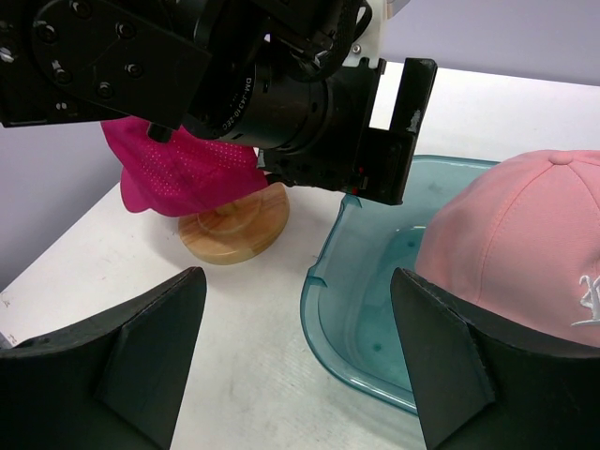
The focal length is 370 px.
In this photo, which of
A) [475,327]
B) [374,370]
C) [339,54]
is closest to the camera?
[475,327]

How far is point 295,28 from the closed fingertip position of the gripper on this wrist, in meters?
0.104

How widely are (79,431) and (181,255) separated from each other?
44.4 centimetres

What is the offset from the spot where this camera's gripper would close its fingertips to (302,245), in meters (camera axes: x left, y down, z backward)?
(-0.008, 0.008, -0.312)

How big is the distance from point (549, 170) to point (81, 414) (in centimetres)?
31.5

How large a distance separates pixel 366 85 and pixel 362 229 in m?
0.188

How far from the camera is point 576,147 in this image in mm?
453

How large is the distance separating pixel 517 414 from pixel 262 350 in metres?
0.349

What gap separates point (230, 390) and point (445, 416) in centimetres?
32.0

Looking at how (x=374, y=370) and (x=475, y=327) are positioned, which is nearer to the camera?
(x=475, y=327)

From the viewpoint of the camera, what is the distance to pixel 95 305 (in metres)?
0.478

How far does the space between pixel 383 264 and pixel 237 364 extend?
0.629 ft

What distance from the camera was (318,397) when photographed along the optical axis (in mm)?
347

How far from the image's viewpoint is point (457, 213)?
0.980 feet

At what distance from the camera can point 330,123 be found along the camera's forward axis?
231 mm

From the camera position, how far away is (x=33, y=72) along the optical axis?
128mm

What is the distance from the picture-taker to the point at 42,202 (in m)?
0.591

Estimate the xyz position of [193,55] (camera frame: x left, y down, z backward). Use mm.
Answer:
(40, -65, -141)

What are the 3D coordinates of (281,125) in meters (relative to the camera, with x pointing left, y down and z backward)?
(0.009, -0.052, -0.196)

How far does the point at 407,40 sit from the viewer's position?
0.622 m

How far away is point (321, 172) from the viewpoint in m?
0.267

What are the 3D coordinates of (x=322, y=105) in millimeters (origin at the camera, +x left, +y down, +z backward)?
(-15, -69, -216)

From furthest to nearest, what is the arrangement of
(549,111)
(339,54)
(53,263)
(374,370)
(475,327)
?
(53,263), (549,111), (374,370), (339,54), (475,327)

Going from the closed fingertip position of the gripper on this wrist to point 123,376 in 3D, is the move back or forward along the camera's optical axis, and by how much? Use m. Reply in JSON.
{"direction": "back", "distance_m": 0.068}

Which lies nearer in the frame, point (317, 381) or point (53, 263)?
point (317, 381)

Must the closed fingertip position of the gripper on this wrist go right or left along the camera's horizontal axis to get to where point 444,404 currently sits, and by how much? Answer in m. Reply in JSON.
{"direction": "right", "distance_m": 0.040}

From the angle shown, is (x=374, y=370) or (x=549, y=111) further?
(x=549, y=111)
